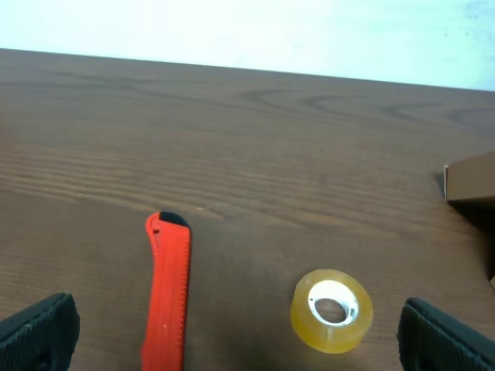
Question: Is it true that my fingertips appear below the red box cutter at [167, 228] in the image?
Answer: Yes.

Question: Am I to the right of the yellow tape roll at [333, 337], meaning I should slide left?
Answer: no

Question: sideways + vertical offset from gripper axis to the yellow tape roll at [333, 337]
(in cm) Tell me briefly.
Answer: Shift 6.4 centimetres to the right and 11.0 centimetres down.

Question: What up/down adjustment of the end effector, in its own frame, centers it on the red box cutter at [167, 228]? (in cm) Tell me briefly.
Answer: Go 7.9 centimetres down.

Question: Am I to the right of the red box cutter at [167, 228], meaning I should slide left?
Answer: yes

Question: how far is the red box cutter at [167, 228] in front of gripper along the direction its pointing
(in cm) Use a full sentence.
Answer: The forward distance from the fingertips along the tool axis to the red box cutter at [167, 228] is 17.0 centimetres.

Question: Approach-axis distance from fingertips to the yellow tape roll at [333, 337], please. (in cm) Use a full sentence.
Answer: Counting only the direction the gripper points, the yellow tape roll at [333, 337] is ahead of the jaw tips by 8.8 centimetres.

